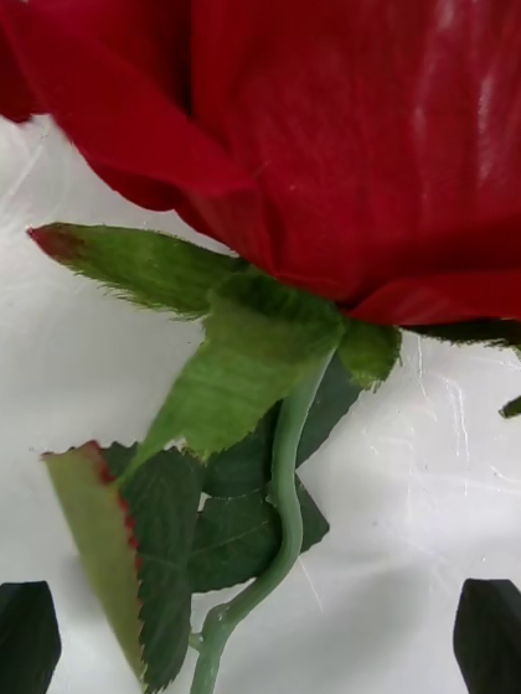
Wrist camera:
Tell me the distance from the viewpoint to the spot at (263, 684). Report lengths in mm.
126 mm.
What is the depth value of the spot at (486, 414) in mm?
112 mm.
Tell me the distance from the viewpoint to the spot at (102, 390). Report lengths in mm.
103 mm.
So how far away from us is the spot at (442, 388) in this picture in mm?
110 mm.
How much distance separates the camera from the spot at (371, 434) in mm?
111 mm.
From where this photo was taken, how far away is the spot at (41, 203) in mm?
93 mm.
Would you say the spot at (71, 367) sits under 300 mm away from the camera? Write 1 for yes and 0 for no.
1
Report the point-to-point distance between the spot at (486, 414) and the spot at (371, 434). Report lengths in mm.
27 mm.
